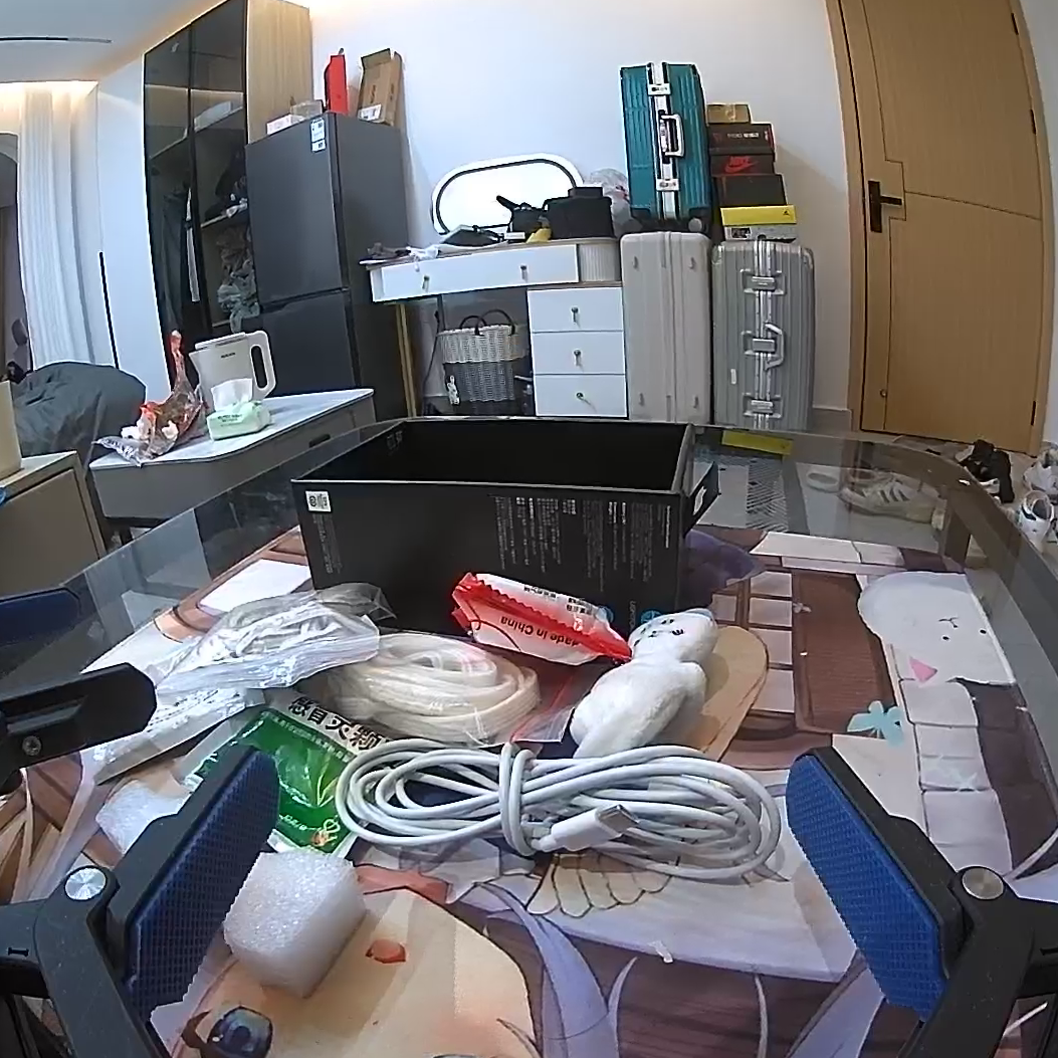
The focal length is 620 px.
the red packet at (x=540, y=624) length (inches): 2.5
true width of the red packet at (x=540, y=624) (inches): 0.9
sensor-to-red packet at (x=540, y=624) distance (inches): 8.2
